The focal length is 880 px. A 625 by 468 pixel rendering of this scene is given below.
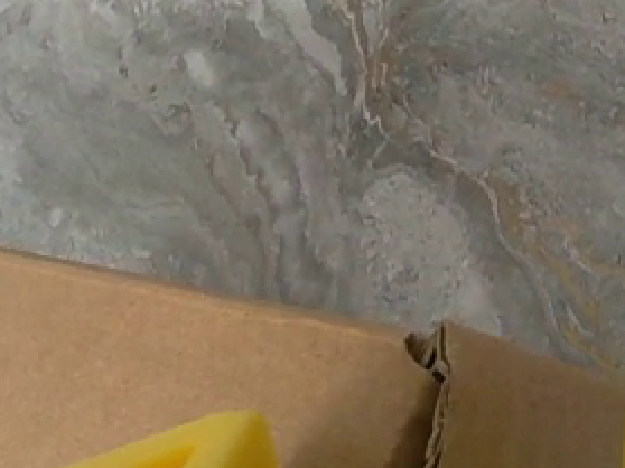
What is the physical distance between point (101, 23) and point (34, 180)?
0.306 ft

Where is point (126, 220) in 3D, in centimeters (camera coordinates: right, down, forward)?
(-8.5, -0.8, 42.7)

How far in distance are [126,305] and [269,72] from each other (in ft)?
0.866

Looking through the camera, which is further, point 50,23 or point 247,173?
point 50,23

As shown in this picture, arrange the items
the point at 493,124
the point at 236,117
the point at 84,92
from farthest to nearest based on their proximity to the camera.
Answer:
the point at 84,92 → the point at 236,117 → the point at 493,124

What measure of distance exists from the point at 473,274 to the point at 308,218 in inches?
3.23

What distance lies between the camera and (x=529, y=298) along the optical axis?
26.7 cm

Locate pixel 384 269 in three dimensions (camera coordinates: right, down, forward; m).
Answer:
(0.026, 0.012, 0.311)

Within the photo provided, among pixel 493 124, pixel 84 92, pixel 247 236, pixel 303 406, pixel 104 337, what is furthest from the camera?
pixel 84 92

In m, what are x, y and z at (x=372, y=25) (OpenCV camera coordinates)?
(0.024, -0.084, 0.347)

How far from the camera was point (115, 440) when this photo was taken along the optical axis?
11.9cm

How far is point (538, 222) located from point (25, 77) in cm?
37.4

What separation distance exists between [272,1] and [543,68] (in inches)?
6.17

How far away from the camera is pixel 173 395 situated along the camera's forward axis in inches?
4.59

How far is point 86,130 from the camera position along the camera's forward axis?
1.559ft

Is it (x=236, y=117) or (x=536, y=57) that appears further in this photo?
(x=236, y=117)

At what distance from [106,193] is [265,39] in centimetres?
11.5

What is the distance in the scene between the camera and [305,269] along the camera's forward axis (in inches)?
13.27

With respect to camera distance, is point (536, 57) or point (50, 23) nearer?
point (536, 57)

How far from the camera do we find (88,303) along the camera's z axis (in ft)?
0.457

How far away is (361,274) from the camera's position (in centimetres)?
31.7

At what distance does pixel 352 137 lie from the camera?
33.8 centimetres

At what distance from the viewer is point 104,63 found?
1.585ft
